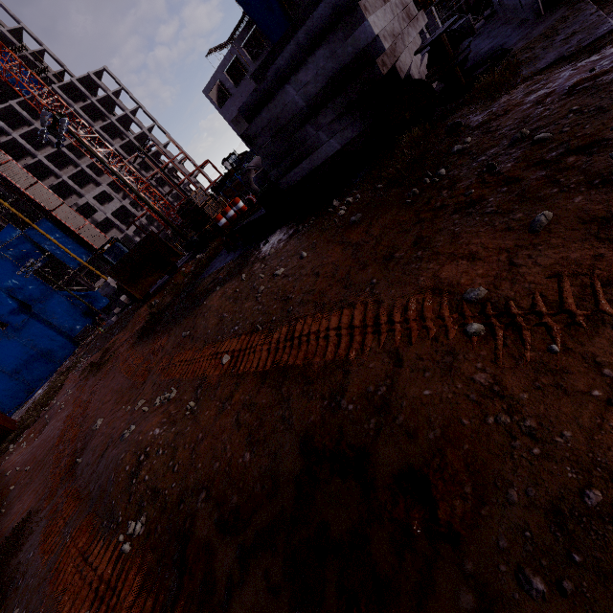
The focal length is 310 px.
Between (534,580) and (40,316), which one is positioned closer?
(534,580)

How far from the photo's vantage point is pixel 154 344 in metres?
9.25

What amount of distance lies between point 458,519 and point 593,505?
54cm

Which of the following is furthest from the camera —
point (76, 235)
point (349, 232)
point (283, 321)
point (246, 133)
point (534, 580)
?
point (76, 235)

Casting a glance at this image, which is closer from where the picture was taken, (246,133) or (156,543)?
(156,543)

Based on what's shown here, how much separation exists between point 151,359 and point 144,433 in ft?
13.7

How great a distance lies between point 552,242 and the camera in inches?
88.5

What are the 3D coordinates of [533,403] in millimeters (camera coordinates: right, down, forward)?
(1173, 501, 1580)

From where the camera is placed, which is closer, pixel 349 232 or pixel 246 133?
pixel 349 232

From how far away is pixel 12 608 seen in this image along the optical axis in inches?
147

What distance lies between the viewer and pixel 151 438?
13.4 ft

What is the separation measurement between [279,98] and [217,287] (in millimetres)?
4840

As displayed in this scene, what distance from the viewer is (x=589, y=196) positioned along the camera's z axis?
2.31 m

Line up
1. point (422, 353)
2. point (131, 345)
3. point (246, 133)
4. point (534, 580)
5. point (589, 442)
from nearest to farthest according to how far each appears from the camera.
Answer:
point (534, 580)
point (589, 442)
point (422, 353)
point (246, 133)
point (131, 345)

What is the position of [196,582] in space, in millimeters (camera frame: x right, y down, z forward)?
(-850, 2141, 2375)

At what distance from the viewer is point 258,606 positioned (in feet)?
6.40

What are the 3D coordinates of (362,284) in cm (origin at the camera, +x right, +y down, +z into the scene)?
(65, -25, 356)

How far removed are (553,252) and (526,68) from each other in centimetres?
444

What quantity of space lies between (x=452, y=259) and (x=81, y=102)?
82.1 meters

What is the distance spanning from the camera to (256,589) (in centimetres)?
203

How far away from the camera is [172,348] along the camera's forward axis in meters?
7.35

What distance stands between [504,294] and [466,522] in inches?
57.4

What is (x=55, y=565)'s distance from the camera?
3666 mm
